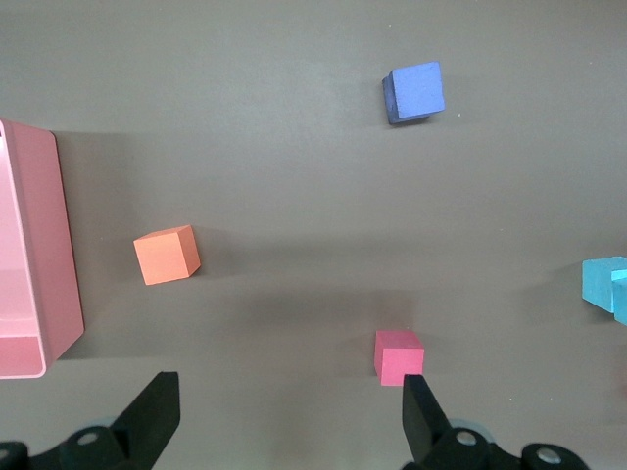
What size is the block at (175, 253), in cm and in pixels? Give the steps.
True size ≈ 7.7 cm
Opposite edges: (139, 262), (196, 248)
Size in pixels = √((196 - 139)² + (262 - 248)²) = 59 px
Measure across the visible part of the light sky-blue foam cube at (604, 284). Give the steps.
True size ≈ 7.5 cm
Opposite edges: (604, 258), (604, 308)
Size in pixels = 308 - 258 = 50 px
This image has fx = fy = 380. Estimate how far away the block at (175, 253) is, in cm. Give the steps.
Depth = focal length × true size / size in pixels = 380 × 7.7 / 59 = 49.6 cm
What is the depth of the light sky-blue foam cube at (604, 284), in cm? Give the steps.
Depth = focal length × true size / size in pixels = 380 × 7.5 / 50 = 57.0 cm
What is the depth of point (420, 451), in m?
0.123
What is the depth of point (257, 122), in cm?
52.4
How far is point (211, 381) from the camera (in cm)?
59.8
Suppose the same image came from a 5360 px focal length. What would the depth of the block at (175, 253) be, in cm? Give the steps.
Depth = focal length × true size / size in pixels = 5360 × 7.7 / 59 = 699.5 cm
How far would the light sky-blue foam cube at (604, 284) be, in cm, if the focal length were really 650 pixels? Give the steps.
Depth = focal length × true size / size in pixels = 650 × 7.5 / 50 = 97.5 cm
